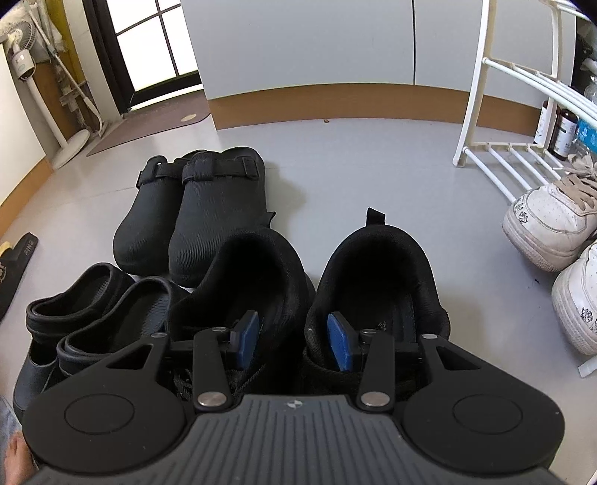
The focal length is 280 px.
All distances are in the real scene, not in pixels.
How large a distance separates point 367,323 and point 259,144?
0.47 m

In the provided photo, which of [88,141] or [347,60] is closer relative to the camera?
[347,60]

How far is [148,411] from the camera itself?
0.05m

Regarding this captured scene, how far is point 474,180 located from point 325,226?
0.902 ft

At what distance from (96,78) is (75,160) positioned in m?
0.46

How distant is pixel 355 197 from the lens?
0.38 m

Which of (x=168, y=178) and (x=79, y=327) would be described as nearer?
(x=79, y=327)

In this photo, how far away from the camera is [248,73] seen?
1.666ft

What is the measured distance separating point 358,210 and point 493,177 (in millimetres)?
229

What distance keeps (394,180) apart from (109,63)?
1337mm

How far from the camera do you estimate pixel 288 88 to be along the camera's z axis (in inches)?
21.11

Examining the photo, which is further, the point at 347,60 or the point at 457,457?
the point at 347,60

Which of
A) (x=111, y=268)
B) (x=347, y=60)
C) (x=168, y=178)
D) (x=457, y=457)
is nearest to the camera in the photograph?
(x=457, y=457)

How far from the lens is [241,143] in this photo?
1.837 ft

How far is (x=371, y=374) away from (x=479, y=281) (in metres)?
0.27

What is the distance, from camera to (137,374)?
0.203ft

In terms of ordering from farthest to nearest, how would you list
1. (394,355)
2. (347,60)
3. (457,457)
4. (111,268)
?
(347,60), (111,268), (394,355), (457,457)

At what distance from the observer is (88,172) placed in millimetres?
679

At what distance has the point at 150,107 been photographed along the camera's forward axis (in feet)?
3.34

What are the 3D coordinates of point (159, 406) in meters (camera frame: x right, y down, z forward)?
(-0.031, 0.035, 0.051)

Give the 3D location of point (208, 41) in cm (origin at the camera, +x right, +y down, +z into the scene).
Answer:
(-18.9, -45.5, 44.7)

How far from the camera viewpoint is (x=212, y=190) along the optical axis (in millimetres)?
317

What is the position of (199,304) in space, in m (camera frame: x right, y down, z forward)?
(-0.067, 0.035, 0.183)
